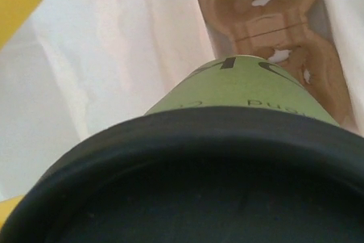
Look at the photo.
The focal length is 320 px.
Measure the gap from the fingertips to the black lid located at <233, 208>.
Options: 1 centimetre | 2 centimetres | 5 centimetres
5 centimetres
